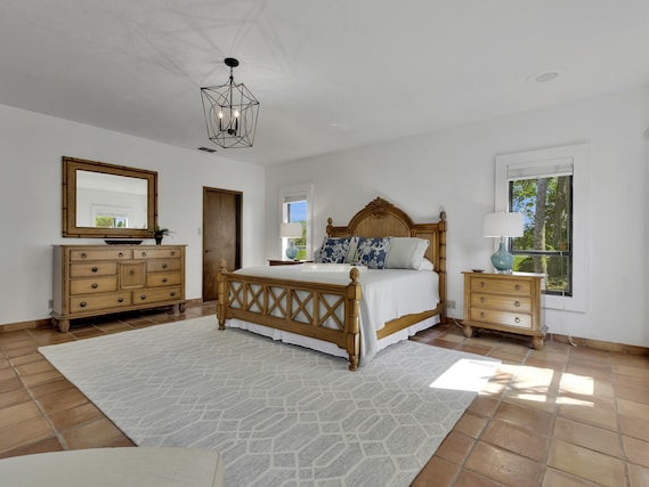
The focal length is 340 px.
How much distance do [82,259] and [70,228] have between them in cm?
63

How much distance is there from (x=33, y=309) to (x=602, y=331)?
639 cm

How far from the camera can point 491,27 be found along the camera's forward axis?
2456 millimetres

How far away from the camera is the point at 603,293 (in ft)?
11.6

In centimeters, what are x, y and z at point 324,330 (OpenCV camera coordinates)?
(0, 79, 316)

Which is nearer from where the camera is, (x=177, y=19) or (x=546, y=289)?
(x=177, y=19)

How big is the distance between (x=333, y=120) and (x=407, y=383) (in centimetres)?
313

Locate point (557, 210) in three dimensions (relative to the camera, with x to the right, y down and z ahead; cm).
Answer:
(258, -37, 388)

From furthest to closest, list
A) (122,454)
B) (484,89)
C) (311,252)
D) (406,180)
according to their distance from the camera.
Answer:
(311,252) > (406,180) > (484,89) > (122,454)

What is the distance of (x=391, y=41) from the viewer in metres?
2.62

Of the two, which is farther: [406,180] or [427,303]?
[406,180]

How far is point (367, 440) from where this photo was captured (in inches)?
73.6

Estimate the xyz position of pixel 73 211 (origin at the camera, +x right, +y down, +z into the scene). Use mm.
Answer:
(-3266, -416, 4419)

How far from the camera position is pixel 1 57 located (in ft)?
9.33

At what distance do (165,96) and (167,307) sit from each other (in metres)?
3.11

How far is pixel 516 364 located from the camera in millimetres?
3068

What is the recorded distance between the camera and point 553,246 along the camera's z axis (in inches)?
153

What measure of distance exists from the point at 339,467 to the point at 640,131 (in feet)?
13.2

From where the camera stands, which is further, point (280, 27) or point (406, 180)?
point (406, 180)

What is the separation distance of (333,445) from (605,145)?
12.7ft

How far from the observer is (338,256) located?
487 cm

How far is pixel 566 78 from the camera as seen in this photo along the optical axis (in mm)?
3201

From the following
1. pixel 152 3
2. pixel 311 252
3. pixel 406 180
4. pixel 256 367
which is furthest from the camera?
pixel 311 252
